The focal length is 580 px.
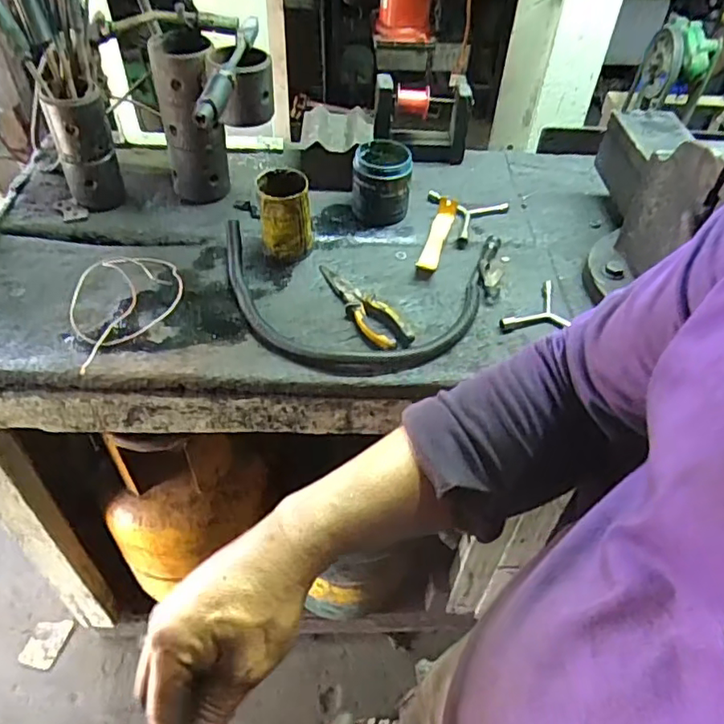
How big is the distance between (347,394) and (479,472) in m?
0.375

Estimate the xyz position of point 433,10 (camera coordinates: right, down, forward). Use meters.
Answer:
(0.158, -0.778, 1.278)

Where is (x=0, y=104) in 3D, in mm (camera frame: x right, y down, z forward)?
(-1355, -965, 2203)

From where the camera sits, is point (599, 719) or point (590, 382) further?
point (590, 382)

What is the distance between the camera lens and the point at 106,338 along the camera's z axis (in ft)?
2.532

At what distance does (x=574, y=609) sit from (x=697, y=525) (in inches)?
3.34

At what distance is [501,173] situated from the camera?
1.064 m

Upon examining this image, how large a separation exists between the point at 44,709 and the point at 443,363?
3.609 feet

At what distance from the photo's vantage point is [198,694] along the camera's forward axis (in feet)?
1.130

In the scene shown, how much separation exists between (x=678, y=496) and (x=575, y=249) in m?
0.763

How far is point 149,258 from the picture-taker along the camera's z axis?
0.871 m

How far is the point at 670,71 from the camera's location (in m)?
1.179

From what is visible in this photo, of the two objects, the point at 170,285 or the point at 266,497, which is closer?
the point at 170,285

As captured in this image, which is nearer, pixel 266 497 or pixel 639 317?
pixel 639 317

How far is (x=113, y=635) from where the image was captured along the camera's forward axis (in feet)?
4.135

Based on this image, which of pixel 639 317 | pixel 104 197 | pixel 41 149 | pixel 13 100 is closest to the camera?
pixel 639 317

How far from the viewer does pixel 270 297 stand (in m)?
0.835

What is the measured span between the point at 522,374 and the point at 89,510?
1.126 meters

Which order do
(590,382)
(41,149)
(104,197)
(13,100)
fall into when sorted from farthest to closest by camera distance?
(13,100) → (41,149) → (104,197) → (590,382)

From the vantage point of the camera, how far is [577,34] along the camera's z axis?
1091 millimetres

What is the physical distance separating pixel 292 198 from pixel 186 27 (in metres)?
0.306

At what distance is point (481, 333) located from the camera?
0.788 m

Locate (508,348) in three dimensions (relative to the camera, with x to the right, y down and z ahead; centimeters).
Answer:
(19.4, -1.8, 76.8)
